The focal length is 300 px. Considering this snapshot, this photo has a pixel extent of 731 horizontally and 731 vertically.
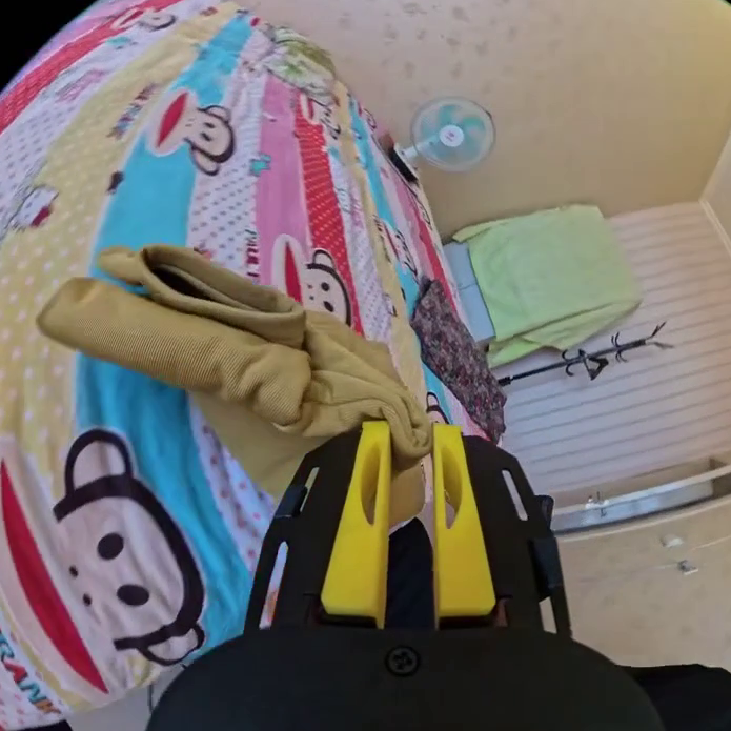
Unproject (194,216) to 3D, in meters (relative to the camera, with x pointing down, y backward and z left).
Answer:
(-0.197, -0.330, 0.220)

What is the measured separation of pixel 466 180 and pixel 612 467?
92.98 inches

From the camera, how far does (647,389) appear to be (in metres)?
1.59

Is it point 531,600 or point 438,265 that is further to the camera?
point 438,265

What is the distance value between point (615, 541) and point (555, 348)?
56.74 inches

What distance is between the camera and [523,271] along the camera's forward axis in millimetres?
1856

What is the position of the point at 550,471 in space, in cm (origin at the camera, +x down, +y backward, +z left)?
(82.3, -199.0, -150.8)

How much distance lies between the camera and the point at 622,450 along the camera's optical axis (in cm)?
167.0

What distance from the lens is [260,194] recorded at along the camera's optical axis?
0.45m

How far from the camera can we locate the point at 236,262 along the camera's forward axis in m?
0.37

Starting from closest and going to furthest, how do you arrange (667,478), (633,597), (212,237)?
(212,237) → (633,597) → (667,478)

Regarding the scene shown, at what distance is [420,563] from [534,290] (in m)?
1.96

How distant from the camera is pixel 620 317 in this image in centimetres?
164.6

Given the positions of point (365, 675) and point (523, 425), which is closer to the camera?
point (365, 675)

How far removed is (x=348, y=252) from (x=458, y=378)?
477mm

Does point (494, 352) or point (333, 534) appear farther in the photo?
point (494, 352)

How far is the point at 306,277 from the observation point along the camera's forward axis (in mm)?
470

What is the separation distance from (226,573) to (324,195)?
0.67 m

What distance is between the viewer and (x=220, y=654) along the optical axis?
0.123 feet

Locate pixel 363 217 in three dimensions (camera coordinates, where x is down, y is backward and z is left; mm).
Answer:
(-371, -710, 15)

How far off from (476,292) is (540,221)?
0.76 m

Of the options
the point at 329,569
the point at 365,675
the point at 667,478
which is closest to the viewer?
the point at 365,675

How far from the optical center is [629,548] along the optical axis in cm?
81.2
